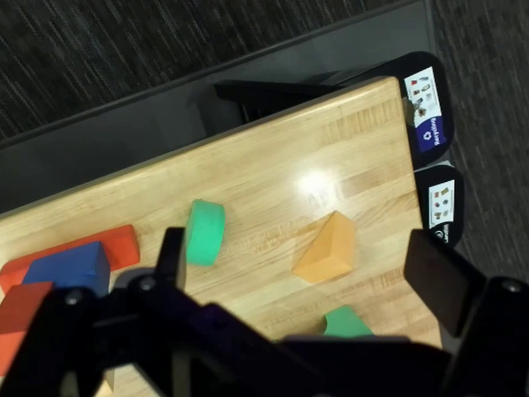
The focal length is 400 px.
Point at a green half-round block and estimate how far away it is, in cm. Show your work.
Location: (206, 234)
Opposite edges: (200, 265), (209, 202)
Apparent size = √((209 - 200)² + (265 - 202)²) = 64 px
Actual size ≈ 7.7 cm
Depth = focal length × actual size / apparent size = 400 × 7.7 / 64 = 48.1 cm
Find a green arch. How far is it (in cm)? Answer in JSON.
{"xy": [345, 322], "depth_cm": 55.0}
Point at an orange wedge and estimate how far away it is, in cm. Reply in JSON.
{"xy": [332, 251], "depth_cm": 49.5}
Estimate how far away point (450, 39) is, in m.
1.655
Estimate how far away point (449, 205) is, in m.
1.130
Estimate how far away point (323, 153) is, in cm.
50.8
